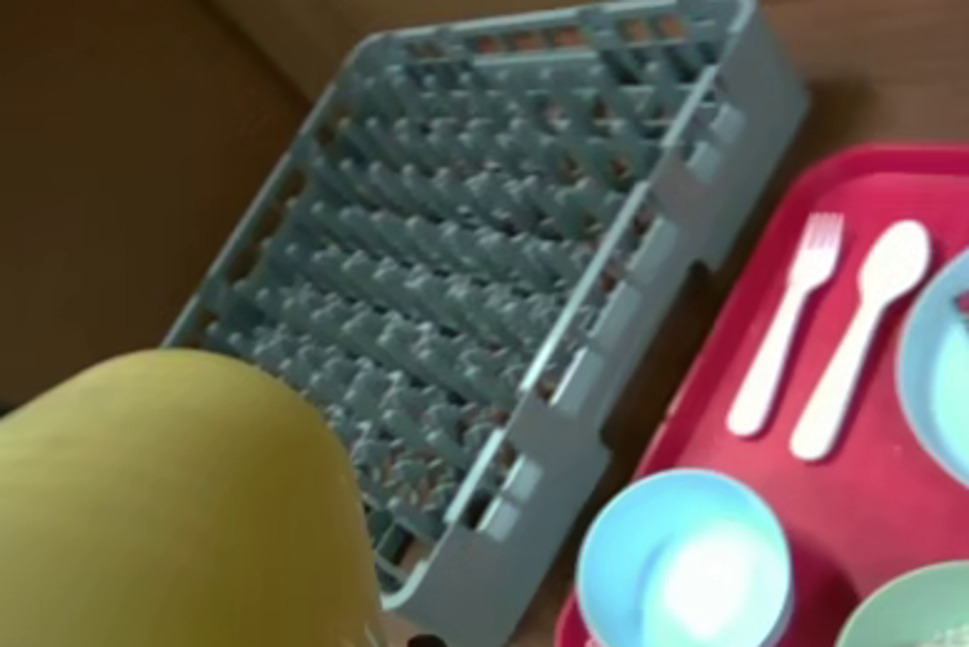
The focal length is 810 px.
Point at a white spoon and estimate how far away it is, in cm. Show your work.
Position in the image: (902, 251)
Edges: (795, 452), (917, 223)
Size in the image = sqrt((917 - 795)^2 + (452 - 223)^2) = 259 px
Actual size ≈ 15.8 cm
Distance from the camera = focal length * actual size / size in the image = 810 * 15.8 / 259 = 49.4 cm
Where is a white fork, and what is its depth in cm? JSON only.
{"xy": [812, 266], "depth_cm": 52.0}
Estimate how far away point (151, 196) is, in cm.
95.8
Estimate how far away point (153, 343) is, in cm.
99.4
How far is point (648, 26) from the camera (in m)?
0.625
